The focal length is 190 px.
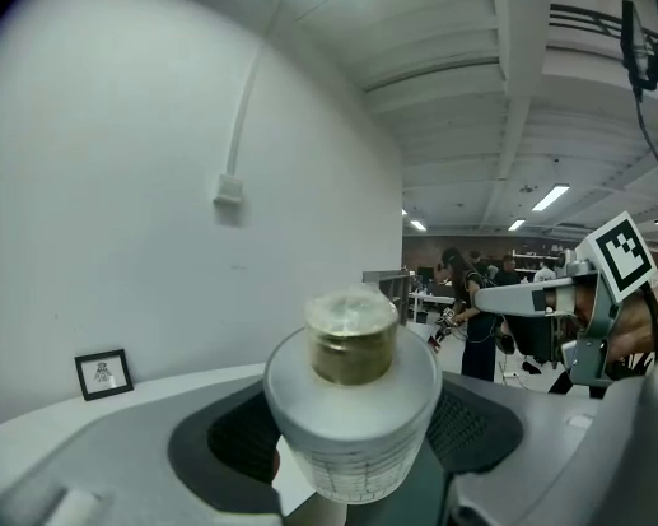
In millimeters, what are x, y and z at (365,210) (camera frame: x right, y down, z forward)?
(284, -416, 1477)

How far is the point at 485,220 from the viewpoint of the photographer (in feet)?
13.48

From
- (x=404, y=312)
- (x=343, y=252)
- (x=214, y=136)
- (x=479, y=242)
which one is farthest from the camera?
(x=479, y=242)

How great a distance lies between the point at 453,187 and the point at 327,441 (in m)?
4.36

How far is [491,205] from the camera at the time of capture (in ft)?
10.91

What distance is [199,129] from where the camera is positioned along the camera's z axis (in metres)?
0.53

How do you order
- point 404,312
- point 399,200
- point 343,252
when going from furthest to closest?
point 399,200 → point 404,312 → point 343,252

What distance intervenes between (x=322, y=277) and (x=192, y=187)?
73.4 cm

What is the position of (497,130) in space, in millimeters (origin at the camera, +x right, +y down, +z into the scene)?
(1854, -1600, 1496)

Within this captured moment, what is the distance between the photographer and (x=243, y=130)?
26.19 inches

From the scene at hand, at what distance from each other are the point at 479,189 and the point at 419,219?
162.8 cm

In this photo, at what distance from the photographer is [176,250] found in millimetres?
517

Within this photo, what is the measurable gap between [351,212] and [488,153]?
8.039 ft

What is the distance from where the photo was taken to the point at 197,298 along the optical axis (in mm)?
565

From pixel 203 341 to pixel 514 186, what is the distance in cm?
451.8

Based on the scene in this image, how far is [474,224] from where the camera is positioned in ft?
13.87

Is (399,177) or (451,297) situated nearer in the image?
(399,177)

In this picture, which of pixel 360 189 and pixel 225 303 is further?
pixel 360 189

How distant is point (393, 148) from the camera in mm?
2060

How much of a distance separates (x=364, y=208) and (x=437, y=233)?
4.36m

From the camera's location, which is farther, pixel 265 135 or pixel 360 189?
pixel 360 189

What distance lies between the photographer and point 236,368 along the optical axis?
52.6 centimetres

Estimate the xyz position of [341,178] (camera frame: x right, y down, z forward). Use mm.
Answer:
(74, -548, 1207)
